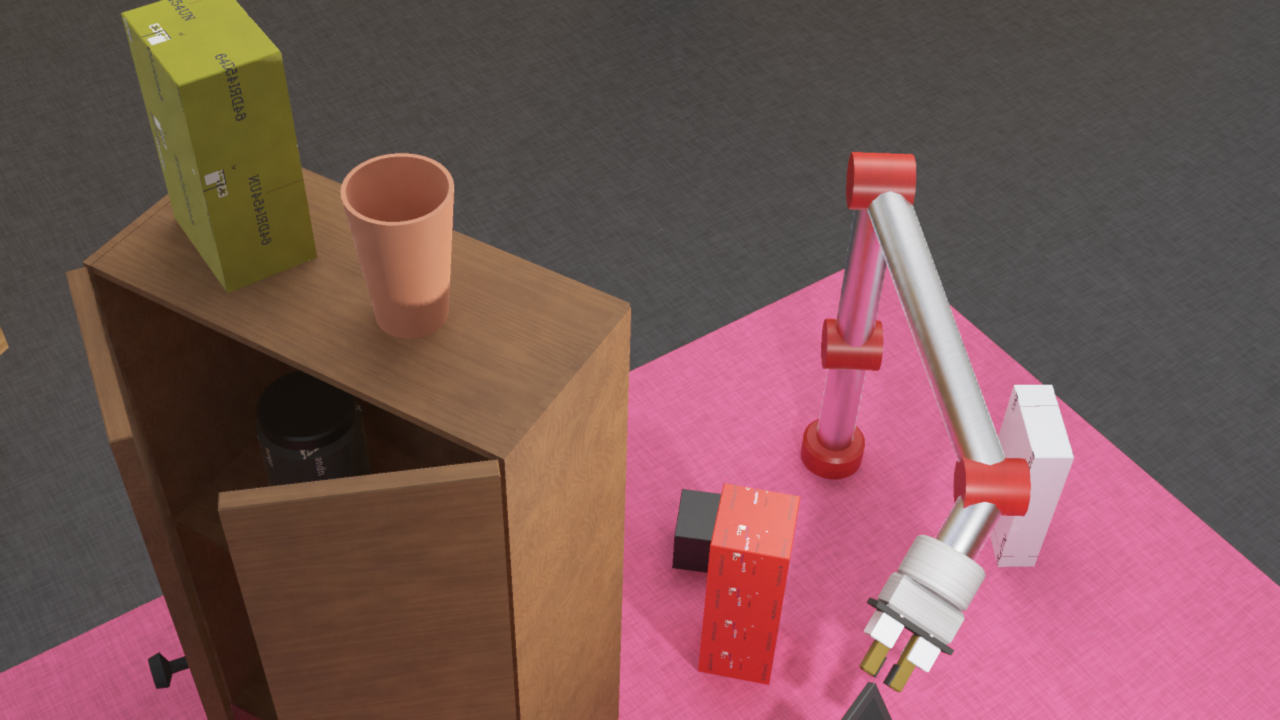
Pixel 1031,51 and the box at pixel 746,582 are 2.3m apart.
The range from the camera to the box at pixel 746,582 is 1.3m.
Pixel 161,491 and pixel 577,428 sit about 0.4m from each other.
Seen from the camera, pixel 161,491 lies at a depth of 1.2m.
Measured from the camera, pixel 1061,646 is 1.5m away.
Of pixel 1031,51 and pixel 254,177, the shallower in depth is pixel 254,177.
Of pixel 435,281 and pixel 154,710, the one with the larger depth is pixel 154,710.
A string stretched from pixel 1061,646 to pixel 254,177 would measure 1.0m.
